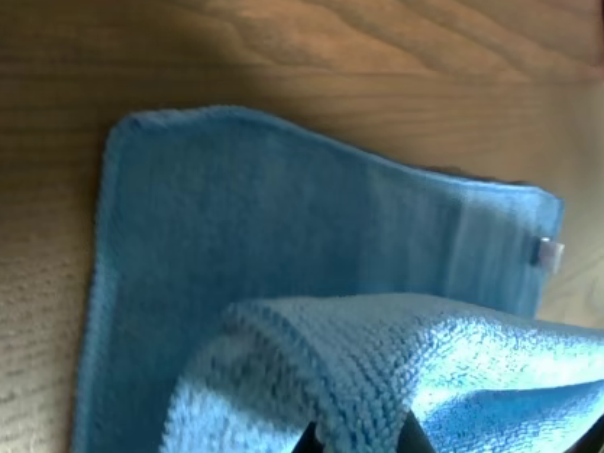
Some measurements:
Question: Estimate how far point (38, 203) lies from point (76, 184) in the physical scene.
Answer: 9 millimetres.

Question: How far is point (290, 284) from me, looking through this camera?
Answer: 169 millimetres.

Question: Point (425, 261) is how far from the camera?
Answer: 224 millimetres.

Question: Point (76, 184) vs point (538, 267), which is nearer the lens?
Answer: Point (76, 184).

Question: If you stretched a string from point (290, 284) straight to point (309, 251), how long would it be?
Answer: 14 millimetres.

